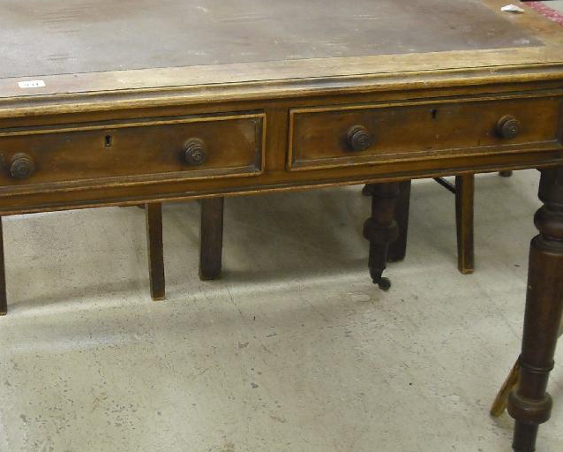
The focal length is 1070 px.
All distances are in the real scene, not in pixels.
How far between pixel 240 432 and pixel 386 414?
340 mm

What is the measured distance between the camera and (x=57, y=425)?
2329mm

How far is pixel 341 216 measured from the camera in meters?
3.25

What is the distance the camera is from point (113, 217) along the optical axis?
3.19 meters

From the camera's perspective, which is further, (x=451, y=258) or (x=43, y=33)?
(x=451, y=258)

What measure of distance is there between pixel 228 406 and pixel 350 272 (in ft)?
2.23

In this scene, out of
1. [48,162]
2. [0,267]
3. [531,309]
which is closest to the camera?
[48,162]

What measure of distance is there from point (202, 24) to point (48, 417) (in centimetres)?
95

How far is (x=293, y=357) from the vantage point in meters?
2.59

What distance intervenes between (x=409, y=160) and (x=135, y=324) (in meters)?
1.06

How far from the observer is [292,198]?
3.37 metres

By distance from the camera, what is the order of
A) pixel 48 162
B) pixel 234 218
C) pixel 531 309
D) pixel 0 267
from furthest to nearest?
pixel 234 218, pixel 0 267, pixel 531 309, pixel 48 162

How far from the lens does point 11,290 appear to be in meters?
2.80

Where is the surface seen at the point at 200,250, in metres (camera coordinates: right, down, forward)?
(-0.22, 0.07, 2.87)

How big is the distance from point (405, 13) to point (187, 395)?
985mm

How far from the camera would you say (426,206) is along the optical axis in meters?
3.37

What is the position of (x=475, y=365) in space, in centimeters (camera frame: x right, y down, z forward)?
(47, 34, 261)

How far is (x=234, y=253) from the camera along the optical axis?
3026mm

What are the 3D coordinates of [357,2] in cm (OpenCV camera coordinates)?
(15, -44, 215)

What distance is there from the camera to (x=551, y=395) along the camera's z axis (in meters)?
2.46

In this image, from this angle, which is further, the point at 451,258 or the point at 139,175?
the point at 451,258

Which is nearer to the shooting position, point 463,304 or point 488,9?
point 488,9

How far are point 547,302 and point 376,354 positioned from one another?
2.03 feet
